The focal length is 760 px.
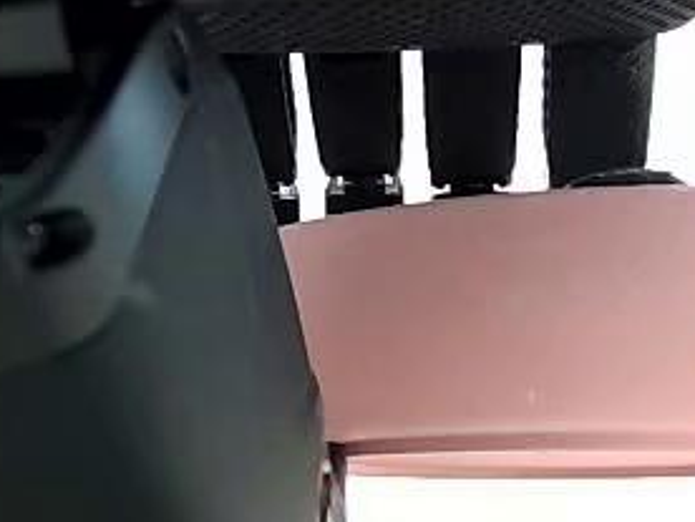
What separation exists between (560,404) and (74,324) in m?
0.05

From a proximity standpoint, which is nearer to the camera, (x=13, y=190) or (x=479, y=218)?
(x=13, y=190)

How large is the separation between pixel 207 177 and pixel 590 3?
4.3cm

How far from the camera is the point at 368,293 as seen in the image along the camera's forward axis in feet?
0.30

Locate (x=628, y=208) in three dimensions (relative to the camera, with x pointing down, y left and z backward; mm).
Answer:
(-6, -33, -86)

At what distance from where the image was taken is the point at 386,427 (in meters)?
0.09

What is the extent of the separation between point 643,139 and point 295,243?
0.06 m

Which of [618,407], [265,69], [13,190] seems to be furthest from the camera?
[265,69]

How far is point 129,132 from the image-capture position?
0.05 meters

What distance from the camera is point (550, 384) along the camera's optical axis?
3.33 inches

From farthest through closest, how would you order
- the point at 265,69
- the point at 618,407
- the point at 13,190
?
the point at 265,69, the point at 618,407, the point at 13,190

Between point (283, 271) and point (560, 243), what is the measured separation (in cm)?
3.3

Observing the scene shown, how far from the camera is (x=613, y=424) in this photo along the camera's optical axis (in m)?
0.08

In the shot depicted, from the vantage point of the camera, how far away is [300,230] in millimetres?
97

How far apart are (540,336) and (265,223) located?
35mm

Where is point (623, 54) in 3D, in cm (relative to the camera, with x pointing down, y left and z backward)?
(-3.1, -4.2, -11.1)

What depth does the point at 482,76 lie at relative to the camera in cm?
12.2

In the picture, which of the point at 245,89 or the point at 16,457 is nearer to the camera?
the point at 16,457

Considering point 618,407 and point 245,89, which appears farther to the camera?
point 245,89

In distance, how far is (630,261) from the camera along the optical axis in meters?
0.09

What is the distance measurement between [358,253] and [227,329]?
33 mm

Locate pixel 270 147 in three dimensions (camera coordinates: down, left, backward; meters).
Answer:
(-0.019, 0.012, -0.127)

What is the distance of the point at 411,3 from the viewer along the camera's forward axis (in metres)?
0.07
